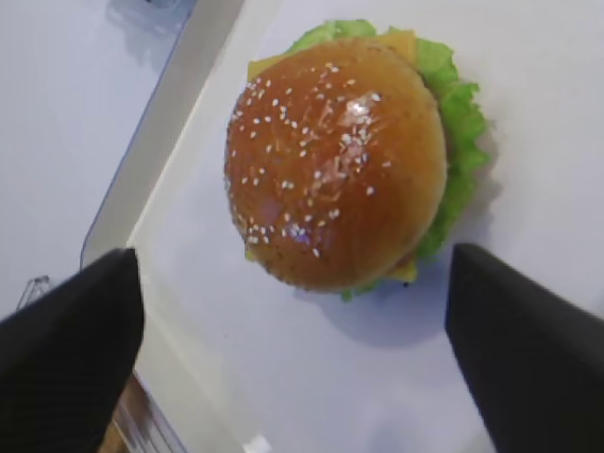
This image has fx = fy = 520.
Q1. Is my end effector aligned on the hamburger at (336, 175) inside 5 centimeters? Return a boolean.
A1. True

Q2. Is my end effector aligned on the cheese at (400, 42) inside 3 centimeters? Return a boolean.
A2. False

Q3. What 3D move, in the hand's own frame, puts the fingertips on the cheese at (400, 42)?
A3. Right by 4.1 centimeters / up by 4.8 centimeters / forward by 9.5 centimeters

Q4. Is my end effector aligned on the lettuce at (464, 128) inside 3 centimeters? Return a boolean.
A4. False

